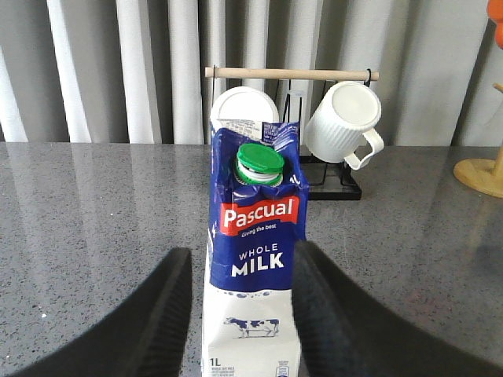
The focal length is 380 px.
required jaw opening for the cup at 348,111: 0.10 meters.
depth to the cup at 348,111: 0.49 meters.
